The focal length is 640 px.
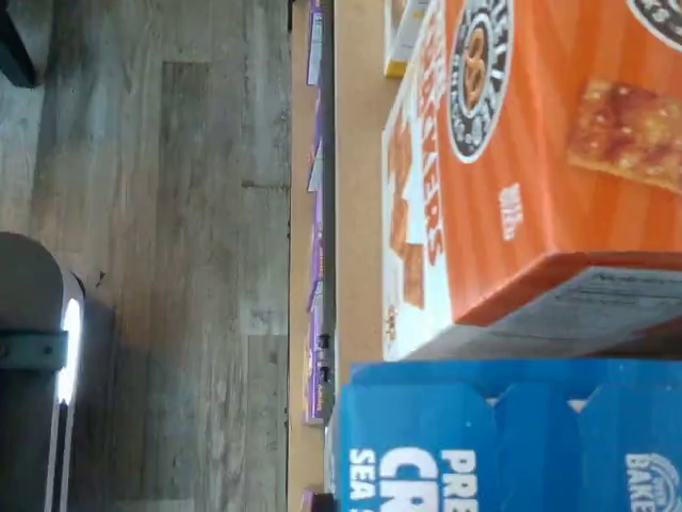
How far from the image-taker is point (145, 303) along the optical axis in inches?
40.88

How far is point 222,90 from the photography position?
116.6cm

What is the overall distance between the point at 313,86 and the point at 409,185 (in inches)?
34.75

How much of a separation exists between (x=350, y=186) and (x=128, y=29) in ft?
3.230

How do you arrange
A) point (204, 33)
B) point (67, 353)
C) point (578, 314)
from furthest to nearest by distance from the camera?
1. point (204, 33)
2. point (67, 353)
3. point (578, 314)

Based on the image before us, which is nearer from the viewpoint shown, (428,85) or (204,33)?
(428,85)

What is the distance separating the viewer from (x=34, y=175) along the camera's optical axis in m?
1.073

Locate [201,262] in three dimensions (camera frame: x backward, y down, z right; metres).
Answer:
(-1.070, -0.008, -0.247)

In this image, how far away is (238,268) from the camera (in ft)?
3.532

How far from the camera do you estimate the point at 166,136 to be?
3.693 feet

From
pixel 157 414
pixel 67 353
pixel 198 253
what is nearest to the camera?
pixel 67 353

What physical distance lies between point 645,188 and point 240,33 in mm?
1172

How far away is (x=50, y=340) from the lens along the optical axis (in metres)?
0.665

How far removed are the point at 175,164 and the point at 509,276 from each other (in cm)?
102.4

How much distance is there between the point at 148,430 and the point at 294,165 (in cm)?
48.0

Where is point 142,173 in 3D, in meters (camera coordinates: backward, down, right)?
(-1.100, -0.161, -0.354)

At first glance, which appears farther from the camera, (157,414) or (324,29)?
(157,414)

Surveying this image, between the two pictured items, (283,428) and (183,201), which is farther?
(183,201)

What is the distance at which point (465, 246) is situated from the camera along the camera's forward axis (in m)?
0.201

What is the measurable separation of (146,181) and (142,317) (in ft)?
0.769

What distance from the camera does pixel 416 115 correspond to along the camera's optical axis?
272 millimetres

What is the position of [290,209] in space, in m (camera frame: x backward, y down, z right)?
(-1.120, -0.101, -0.105)

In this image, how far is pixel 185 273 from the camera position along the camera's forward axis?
106.1cm
